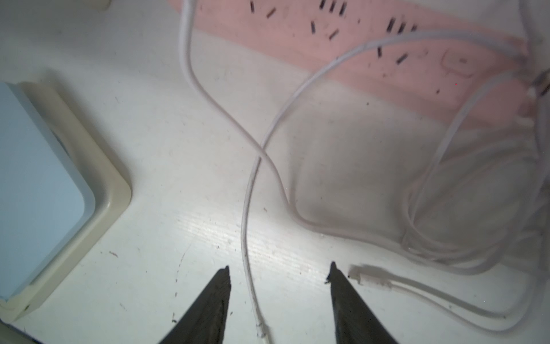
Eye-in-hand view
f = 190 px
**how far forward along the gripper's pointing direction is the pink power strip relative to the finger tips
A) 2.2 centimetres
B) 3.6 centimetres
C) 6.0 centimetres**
C)

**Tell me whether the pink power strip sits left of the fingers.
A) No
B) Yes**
A)

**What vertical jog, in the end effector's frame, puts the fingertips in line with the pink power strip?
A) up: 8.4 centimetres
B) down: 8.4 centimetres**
A)

